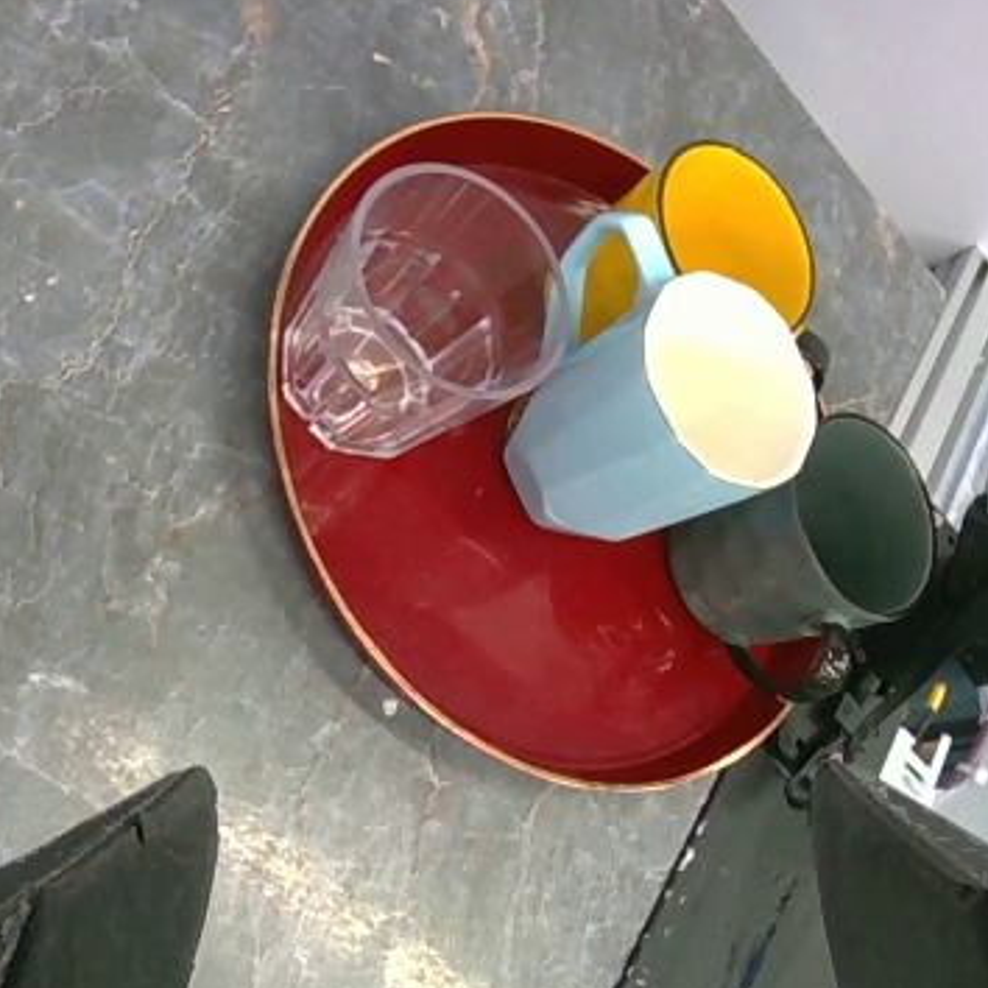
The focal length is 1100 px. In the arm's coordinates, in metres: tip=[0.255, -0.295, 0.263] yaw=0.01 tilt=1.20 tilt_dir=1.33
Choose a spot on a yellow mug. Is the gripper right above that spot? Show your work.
Yellow mug: pixel (721, 213)
Where the gripper would land: (117, 872)
Error right in the picture ~ 0.208 m
Error up in the picture ~ 0.276 m
Picture right, in the arm's axes = (cos(yaw), sin(yaw)) = (cos(0.01), sin(0.01)) = (1.000, 0.010)
Picture up, in the arm's axes = (-sin(yaw), cos(yaw)) = (-0.010, 1.000)
Move = error right * picture right + error up * picture up = 0.208 * (1.000, 0.010) + 0.276 * (-0.010, 1.000) = (0.205, 0.278) m
Target = tip + move = (0.255, -0.295) + (0.205, 0.278) = (0.460, -0.017) m
Distance to move = sqrt(0.205**2 + 0.278**2) = 0.345 m
Lined up (within 0.02 m)? 0.345 >= 0.02, so no
